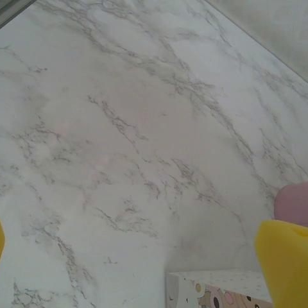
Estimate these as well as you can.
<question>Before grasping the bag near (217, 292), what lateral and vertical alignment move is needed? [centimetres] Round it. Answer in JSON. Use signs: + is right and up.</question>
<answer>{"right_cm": 7, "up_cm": -13}</answer>
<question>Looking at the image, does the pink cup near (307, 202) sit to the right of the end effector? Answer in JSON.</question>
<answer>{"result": true}</answer>
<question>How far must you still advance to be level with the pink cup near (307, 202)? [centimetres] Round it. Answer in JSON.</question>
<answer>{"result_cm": 19}</answer>
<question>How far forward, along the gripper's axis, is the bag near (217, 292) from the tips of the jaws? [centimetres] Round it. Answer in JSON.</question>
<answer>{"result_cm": 6}</answer>
